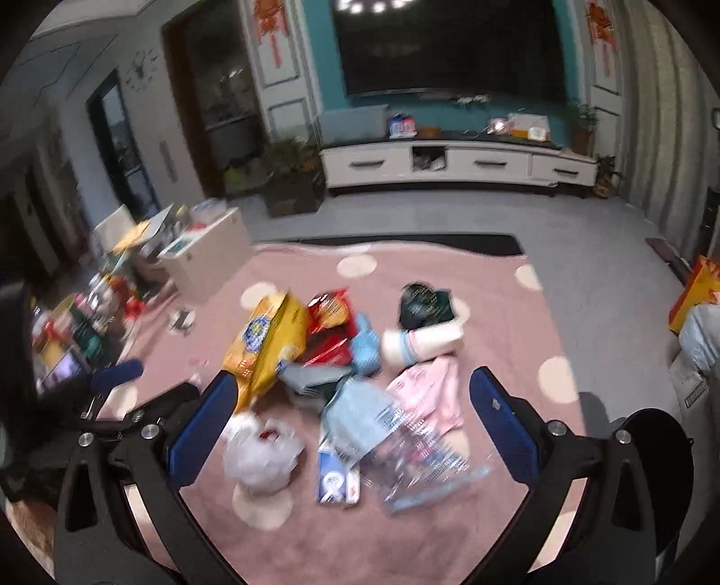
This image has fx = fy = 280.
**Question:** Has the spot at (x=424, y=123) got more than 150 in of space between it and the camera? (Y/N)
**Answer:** N

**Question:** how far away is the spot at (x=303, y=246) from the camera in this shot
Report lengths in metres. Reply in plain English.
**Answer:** The spot at (x=303, y=246) sits 0.582 m from the camera.

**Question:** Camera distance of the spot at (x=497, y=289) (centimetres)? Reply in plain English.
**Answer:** The spot at (x=497, y=289) appears at a camera distance of 40.1 cm.

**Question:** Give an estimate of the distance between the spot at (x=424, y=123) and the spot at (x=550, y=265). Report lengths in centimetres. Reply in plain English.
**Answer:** distance from the spot at (x=424, y=123) to the spot at (x=550, y=265) is roughly 130.8 cm

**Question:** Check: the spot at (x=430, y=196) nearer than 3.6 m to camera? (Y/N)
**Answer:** Y

